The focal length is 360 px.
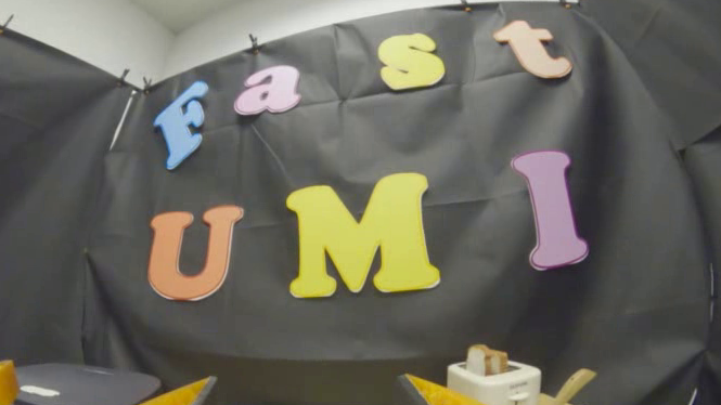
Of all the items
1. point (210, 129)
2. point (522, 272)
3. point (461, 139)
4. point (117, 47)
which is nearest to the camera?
point (522, 272)

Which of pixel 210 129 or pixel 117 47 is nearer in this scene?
pixel 210 129

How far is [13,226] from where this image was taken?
1.751 feet

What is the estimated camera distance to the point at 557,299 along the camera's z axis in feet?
1.889

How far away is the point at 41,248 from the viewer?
597mm

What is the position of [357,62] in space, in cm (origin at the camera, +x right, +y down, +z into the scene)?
(0.5, -37.5, 78.5)

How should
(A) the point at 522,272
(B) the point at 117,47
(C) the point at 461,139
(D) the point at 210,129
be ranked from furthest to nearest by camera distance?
(B) the point at 117,47, (D) the point at 210,129, (C) the point at 461,139, (A) the point at 522,272

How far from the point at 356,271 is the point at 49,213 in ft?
2.483

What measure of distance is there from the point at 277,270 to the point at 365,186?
25.5cm

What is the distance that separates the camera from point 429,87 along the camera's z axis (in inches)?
28.90

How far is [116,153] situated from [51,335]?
57.7 centimetres

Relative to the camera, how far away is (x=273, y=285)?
67.1 cm

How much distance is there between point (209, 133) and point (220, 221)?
0.269 m

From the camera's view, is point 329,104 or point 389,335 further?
point 329,104

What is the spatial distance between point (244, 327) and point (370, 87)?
0.639 meters

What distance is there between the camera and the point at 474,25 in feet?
2.489

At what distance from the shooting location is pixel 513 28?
72.8cm

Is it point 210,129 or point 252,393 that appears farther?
point 210,129

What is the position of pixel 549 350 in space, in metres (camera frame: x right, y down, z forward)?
(0.374, 0.293, 0.556)

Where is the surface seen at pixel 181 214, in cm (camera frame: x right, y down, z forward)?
(-40.7, 2.2, 74.7)

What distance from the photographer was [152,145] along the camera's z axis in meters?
0.816

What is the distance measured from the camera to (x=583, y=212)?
0.597 meters

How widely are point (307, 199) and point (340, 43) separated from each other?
0.452 metres
